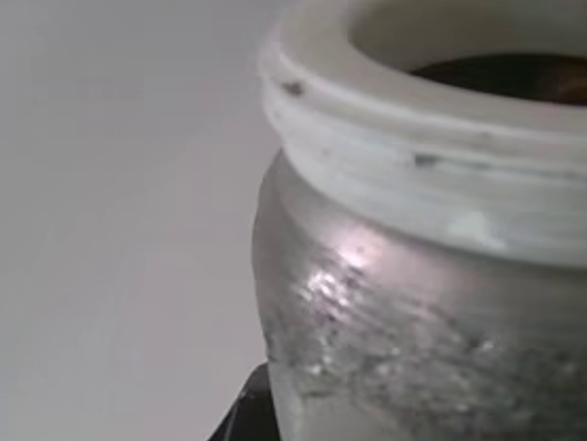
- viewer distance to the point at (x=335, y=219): 5.6 centimetres
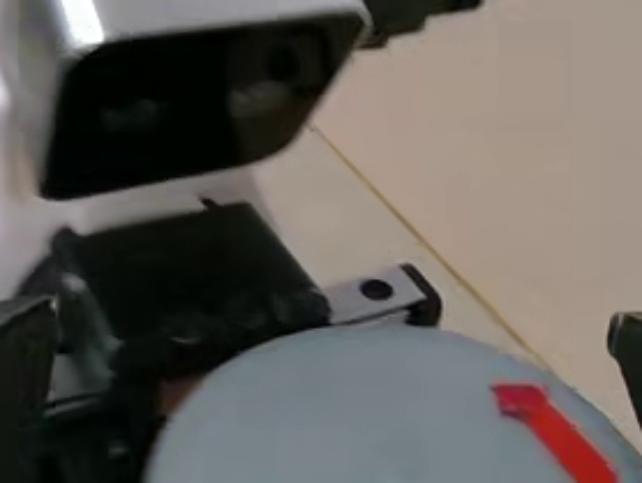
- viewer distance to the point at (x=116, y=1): 10.4 centimetres
